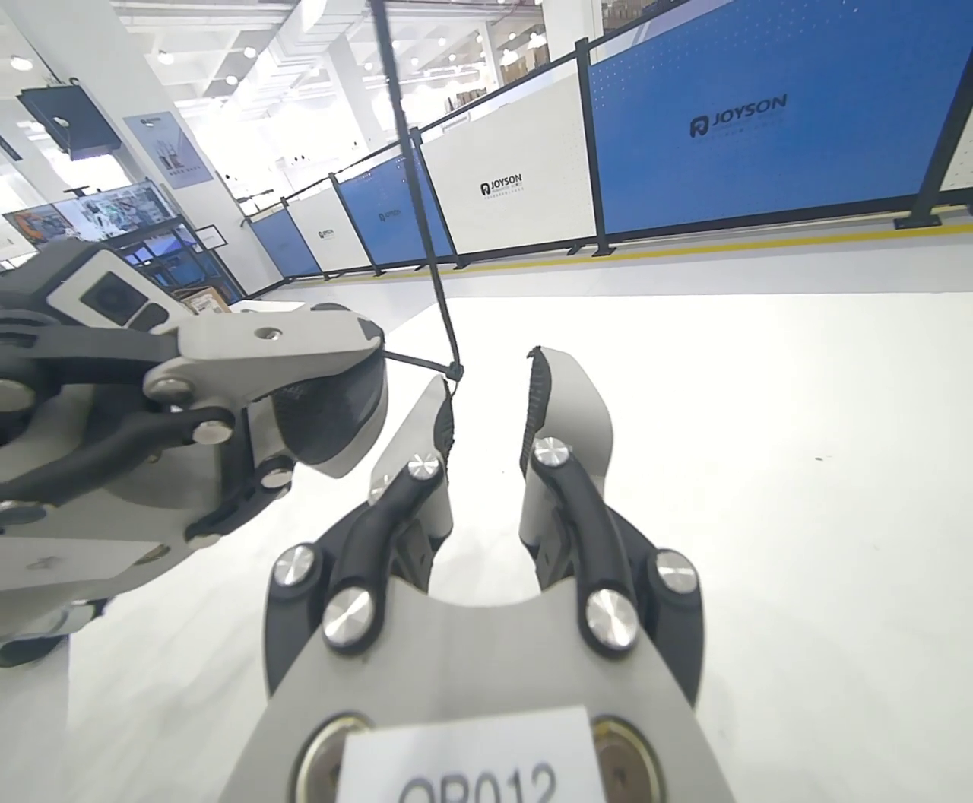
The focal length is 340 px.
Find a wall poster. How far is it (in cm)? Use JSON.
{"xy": [168, 148], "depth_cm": 378.5}
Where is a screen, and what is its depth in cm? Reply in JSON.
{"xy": [98, 208], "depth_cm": 348.3}
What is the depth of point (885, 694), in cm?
12.9
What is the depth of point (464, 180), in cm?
259.9
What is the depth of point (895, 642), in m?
0.140
